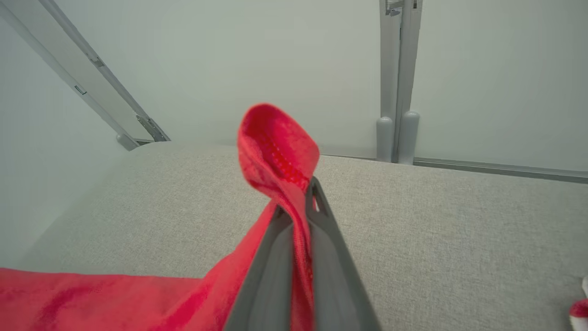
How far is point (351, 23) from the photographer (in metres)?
0.432

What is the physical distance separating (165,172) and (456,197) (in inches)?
18.17

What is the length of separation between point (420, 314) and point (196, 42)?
705 millimetres

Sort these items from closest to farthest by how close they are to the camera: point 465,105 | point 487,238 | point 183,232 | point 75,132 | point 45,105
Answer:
point 487,238
point 183,232
point 465,105
point 45,105
point 75,132

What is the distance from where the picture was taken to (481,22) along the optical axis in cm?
36.7

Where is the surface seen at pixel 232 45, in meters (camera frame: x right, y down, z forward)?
(-0.152, -0.296, 0.559)

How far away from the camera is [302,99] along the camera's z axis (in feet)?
1.995

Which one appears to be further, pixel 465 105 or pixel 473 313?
pixel 465 105

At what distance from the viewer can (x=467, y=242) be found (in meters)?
0.217

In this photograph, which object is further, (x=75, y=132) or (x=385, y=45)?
(x=75, y=132)

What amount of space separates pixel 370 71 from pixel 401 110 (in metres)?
0.130

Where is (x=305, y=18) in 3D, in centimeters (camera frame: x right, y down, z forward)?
(2.4, -29.6, 45.4)

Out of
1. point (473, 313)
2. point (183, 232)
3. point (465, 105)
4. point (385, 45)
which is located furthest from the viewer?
point (465, 105)

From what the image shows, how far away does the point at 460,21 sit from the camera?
378mm

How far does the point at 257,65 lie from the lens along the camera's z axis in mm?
577

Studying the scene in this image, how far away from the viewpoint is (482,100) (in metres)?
0.462

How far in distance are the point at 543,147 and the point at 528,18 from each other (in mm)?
305

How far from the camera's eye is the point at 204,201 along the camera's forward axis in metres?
0.340

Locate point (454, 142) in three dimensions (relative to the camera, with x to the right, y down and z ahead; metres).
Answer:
(0.403, -0.055, 0.558)

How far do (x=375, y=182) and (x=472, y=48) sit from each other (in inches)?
13.24

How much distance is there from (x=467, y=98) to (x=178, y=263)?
0.607 meters

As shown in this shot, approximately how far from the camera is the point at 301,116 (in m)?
0.651
